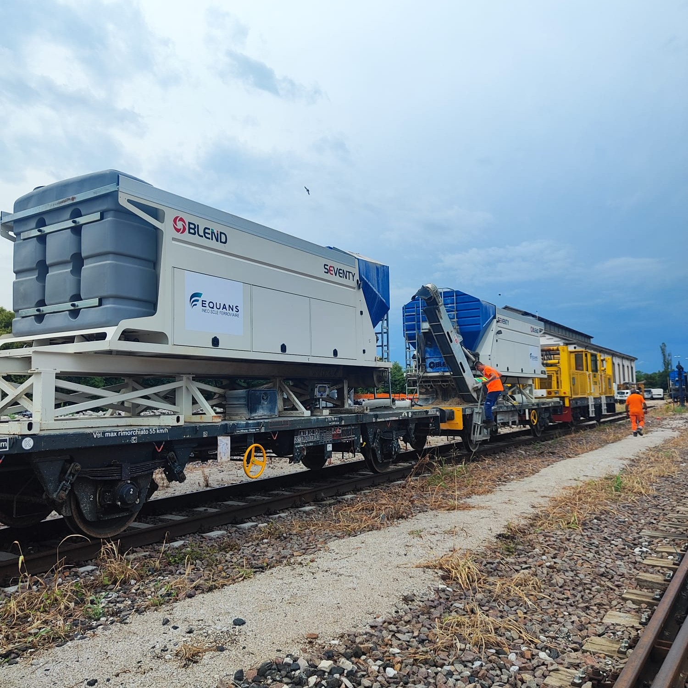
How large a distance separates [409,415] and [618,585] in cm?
586

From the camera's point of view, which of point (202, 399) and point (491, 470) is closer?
point (202, 399)

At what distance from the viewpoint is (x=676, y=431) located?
63.9ft

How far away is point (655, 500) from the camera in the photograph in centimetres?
854

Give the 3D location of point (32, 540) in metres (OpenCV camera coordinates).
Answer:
(-3.31, 2.08, 6.12)

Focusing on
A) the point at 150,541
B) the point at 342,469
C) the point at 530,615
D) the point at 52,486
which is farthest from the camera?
the point at 342,469

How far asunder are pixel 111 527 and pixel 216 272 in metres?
3.04

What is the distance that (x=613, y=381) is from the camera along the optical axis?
2777cm

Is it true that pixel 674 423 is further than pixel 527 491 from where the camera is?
Yes

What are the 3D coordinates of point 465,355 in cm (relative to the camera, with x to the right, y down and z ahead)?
(279, 27, 1321)

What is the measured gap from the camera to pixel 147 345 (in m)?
5.96

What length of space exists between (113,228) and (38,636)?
3.81 metres

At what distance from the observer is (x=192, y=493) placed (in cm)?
818

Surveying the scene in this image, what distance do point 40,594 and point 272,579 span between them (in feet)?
6.09

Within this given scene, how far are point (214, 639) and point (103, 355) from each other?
333 cm

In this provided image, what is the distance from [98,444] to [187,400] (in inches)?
68.2

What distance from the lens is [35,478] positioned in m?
5.80

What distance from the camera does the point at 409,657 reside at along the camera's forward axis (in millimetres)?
3619

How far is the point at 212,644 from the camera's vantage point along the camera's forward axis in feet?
12.5

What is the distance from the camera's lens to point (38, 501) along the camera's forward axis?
5.63 meters

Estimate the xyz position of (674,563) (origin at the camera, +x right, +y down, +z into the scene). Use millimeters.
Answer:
(3117, 2074, 5445)

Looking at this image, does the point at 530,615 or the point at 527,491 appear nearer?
the point at 530,615

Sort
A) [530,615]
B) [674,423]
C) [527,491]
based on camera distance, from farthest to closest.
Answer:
[674,423] → [527,491] → [530,615]
